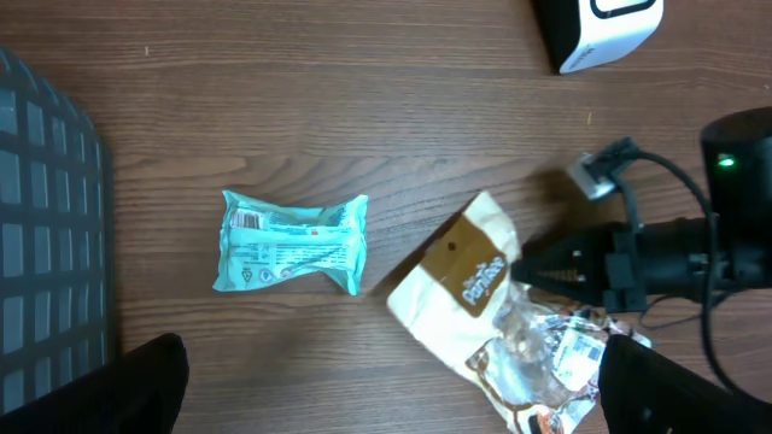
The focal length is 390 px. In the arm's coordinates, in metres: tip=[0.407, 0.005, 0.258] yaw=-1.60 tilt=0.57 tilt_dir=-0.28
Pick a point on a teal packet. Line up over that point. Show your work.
Teal packet: at (291, 242)
Going straight down, the gripper lands at: (341, 285)
Offset right in the image ≈ -0.042 m
Offset up in the image ≈ 0.034 m
Image right, in the arm's axes = (cos(yaw), sin(yaw)) = (cos(-1.60), sin(-1.60)) = (-0.029, -1.000)
Image up, in the arm's axes = (-sin(yaw), cos(yaw)) = (1.000, -0.029)
Move = offset right × image right + offset up × image up = -0.042 × (-0.029, -1.000) + 0.034 × (1.000, -0.029) = (0.035, 0.041) m
New position = tip + move = (0.407, 0.005) + (0.035, 0.041) = (0.442, 0.046) m
Distance to move = √(0.035² + 0.041²) = 0.054 m
Already lined up (within 0.02 m)? 0.054 ≥ 0.02, so no
